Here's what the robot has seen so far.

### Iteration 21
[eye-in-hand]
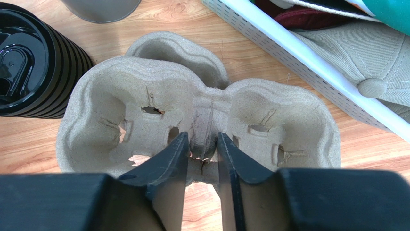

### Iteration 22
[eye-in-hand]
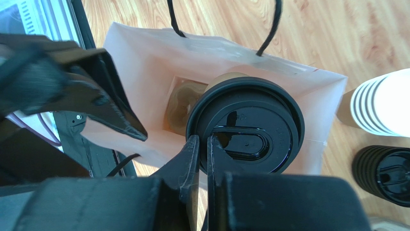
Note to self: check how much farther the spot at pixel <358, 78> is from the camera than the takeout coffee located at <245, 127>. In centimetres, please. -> around 26.1 centimetres
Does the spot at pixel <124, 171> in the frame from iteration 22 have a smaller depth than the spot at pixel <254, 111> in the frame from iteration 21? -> no
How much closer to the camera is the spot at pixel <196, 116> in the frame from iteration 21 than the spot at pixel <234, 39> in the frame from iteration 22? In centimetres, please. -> 28.6 centimetres
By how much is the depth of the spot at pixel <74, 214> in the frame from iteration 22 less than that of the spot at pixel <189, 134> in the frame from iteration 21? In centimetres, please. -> 12.7 centimetres
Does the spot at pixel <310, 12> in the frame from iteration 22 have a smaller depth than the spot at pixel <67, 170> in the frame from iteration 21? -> no
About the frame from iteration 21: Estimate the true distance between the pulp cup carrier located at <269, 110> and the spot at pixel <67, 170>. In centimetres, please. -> around 15.0 centimetres
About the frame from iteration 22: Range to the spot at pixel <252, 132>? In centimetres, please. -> around 14.1 centimetres
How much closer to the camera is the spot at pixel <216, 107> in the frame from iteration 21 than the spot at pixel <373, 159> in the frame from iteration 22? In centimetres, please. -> 17.7 centimetres
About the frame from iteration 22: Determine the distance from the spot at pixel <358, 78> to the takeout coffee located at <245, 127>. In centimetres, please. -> around 38.9 centimetres
